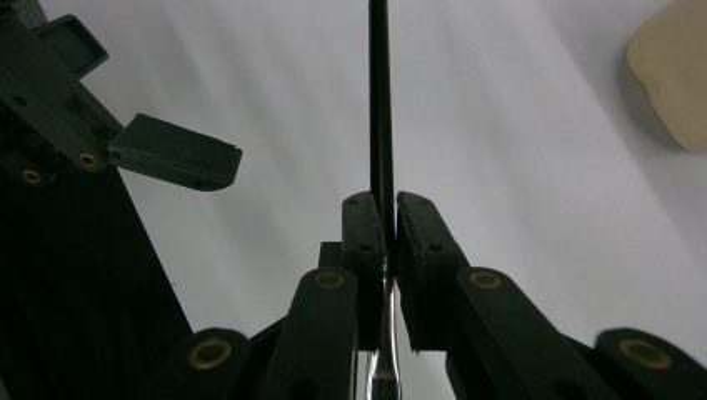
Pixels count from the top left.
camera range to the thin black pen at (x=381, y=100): 98 millimeters
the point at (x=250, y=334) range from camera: 218 millimeters
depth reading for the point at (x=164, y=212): 226 millimeters
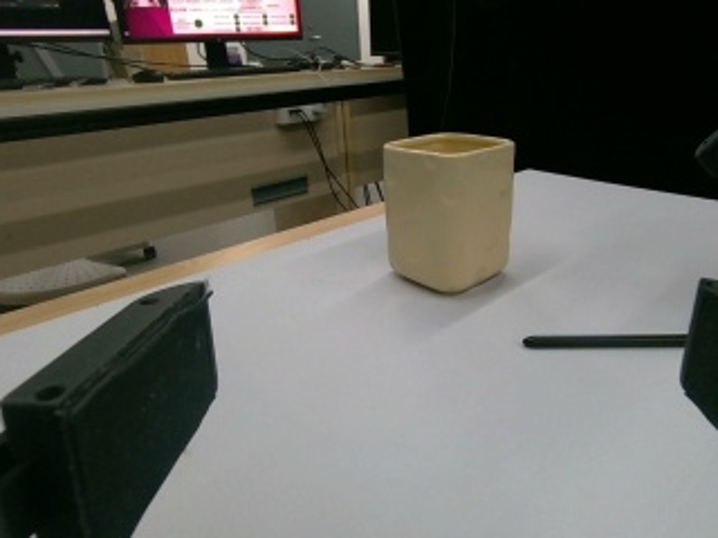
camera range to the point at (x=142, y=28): 1629 millimeters
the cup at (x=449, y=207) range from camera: 338 millimeters
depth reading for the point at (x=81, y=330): 370 millimeters
